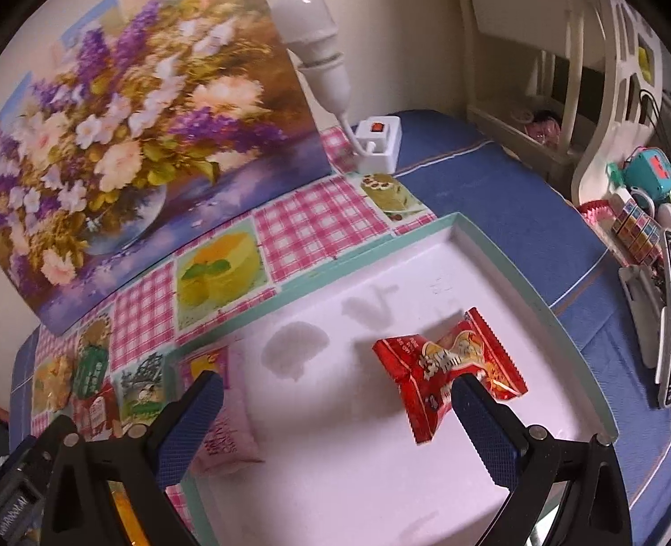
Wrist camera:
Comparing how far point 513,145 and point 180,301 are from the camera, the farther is point 513,145.
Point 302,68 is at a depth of 162 mm.
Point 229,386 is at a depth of 171 mm.
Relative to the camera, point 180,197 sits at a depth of 293 mm.
